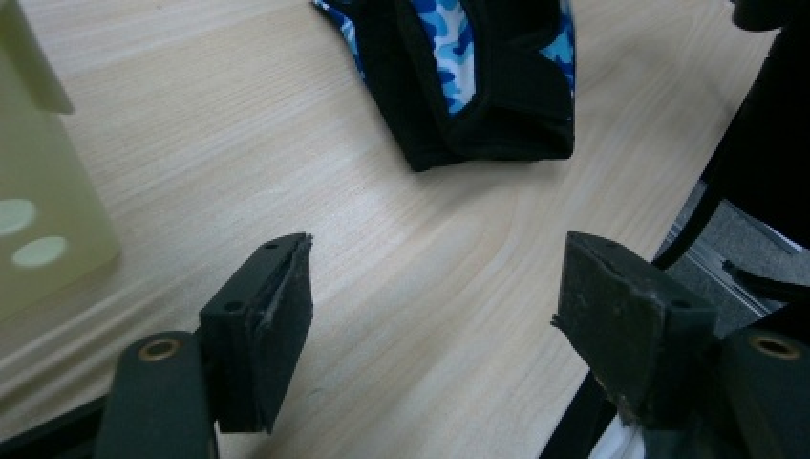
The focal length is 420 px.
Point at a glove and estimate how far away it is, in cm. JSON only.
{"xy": [478, 77], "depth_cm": 14.0}
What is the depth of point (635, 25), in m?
0.28
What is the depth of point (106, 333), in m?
0.10
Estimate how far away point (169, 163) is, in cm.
13.2
